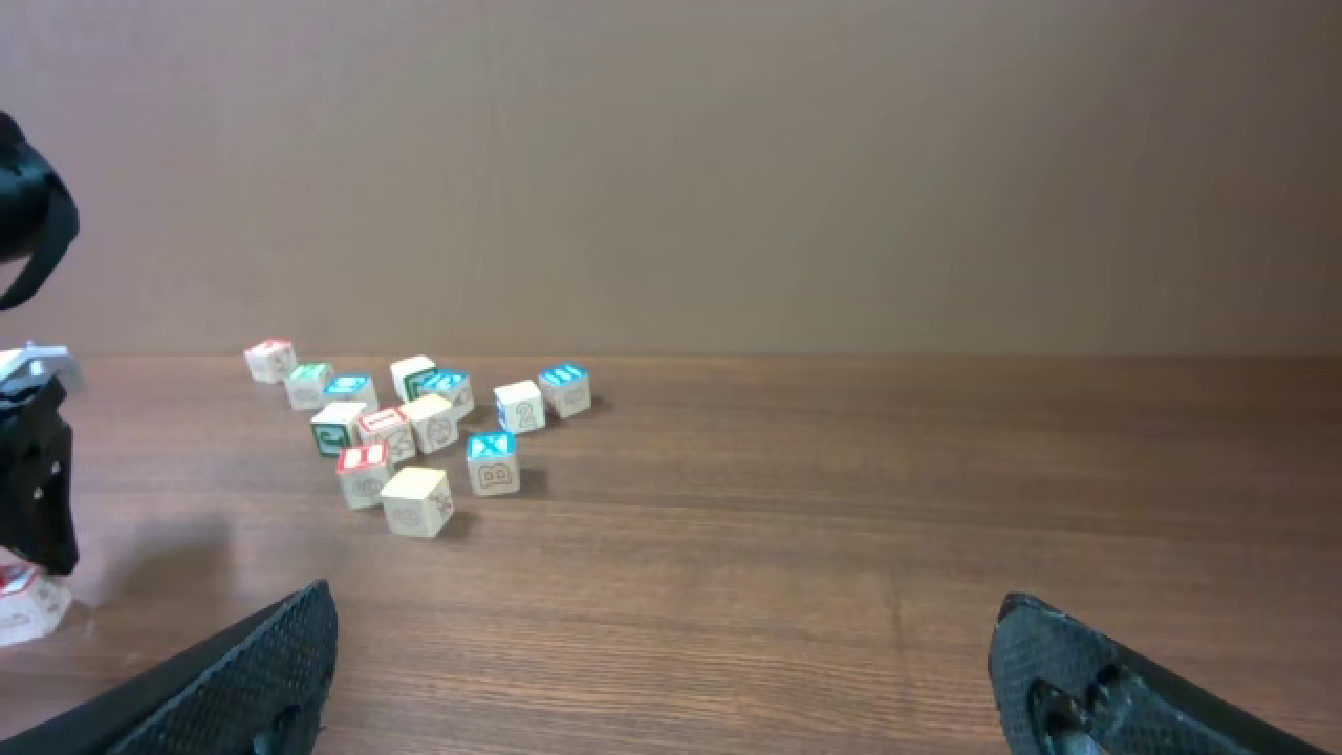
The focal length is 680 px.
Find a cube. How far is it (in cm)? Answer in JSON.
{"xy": [416, 493], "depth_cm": 40.1}
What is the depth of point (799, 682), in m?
0.30
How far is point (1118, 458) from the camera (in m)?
0.44
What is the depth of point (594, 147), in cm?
56.3
